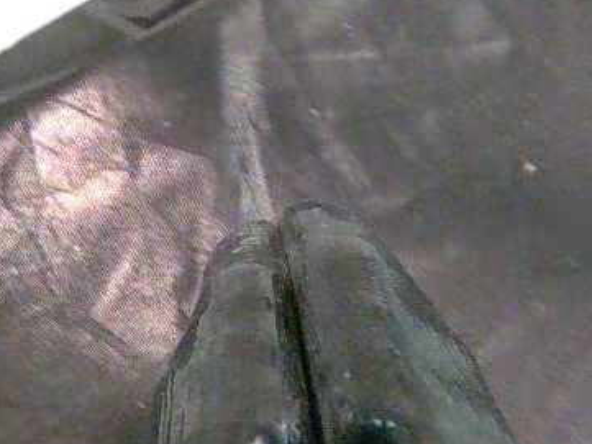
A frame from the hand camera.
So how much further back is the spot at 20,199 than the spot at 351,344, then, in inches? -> 2.1
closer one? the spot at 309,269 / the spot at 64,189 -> spot at 309,269
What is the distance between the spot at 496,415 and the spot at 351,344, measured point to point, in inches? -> 0.6
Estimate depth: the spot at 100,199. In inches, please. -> 4.8
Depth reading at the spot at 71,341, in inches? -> 4.4
